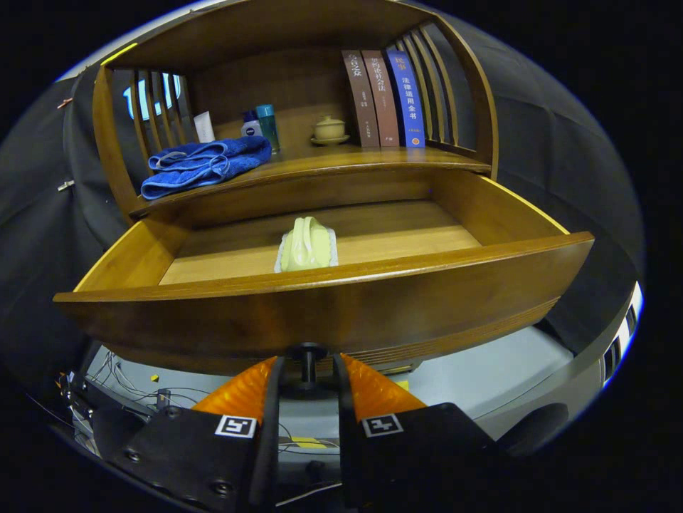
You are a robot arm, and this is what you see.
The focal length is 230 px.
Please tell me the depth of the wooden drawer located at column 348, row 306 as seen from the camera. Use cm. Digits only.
11.3
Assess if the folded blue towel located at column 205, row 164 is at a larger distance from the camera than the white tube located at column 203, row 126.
No
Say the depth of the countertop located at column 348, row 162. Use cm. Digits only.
26.5
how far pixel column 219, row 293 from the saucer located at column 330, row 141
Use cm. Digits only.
45.4
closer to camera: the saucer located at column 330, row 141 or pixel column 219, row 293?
pixel column 219, row 293
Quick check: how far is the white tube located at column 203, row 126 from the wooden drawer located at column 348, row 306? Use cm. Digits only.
55.5
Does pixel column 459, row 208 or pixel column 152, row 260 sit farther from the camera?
pixel column 459, row 208
